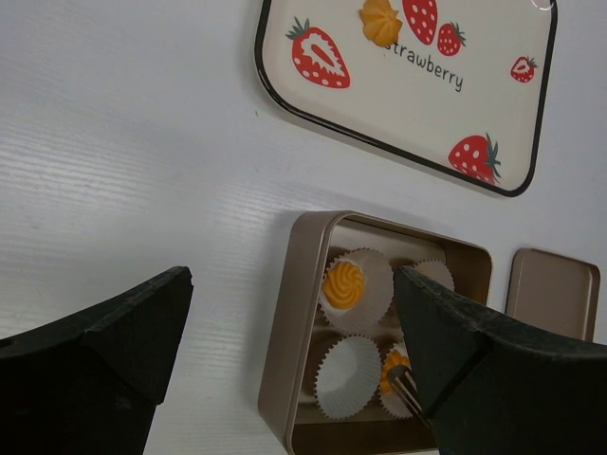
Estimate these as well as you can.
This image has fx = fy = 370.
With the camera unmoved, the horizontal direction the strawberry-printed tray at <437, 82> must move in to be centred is left.
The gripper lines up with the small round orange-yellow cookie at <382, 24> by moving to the right.
